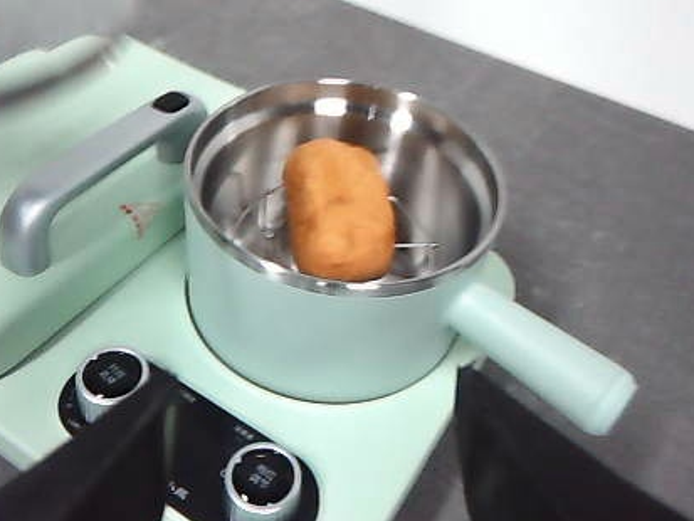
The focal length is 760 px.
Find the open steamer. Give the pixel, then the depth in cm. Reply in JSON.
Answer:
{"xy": [318, 316], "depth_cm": 33.5}

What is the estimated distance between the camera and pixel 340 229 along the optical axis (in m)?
0.354

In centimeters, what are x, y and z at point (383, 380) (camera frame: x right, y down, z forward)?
(1.8, 5.8, 37.3)

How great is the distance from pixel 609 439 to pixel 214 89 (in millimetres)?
322

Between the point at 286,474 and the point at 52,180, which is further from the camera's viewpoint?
the point at 52,180

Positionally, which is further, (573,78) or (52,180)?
(573,78)

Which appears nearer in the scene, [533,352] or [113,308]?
[533,352]

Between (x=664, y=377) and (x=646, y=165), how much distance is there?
0.227 m

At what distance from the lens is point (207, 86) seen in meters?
0.492

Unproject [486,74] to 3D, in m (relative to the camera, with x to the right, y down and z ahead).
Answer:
(0.134, -0.178, 0.723)

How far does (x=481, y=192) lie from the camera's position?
1.249ft

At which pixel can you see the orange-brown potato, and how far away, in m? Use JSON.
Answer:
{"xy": [338, 209], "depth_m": 0.357}

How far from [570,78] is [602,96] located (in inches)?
1.35

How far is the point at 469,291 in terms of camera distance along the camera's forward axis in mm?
353

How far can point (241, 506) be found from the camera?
0.314 meters

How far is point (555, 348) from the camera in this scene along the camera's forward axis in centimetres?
33.4

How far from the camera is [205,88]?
19.29 inches

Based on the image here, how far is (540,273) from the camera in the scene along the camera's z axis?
54.1cm

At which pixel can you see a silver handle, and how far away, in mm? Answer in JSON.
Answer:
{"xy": [83, 185], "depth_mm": 360}

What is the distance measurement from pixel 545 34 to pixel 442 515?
19.11 inches
